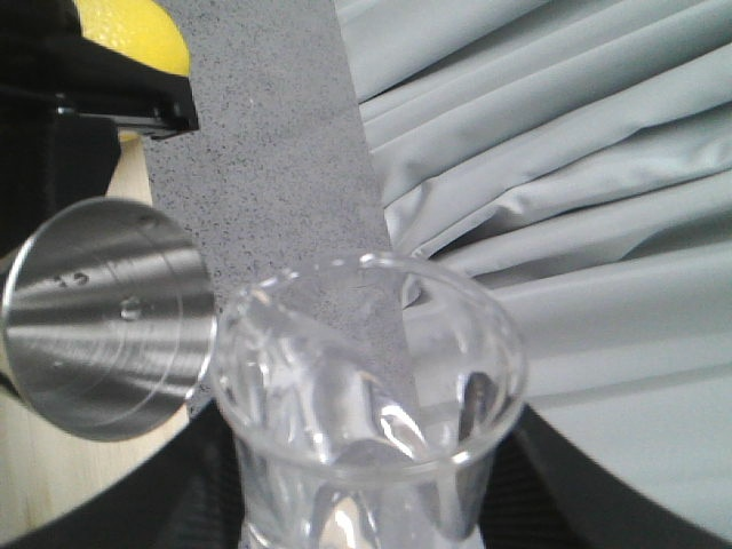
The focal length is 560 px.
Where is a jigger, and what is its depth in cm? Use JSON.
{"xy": [108, 313], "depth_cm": 12.2}
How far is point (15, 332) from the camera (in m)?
0.101
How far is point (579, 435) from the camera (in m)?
0.538
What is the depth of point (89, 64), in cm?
14.8
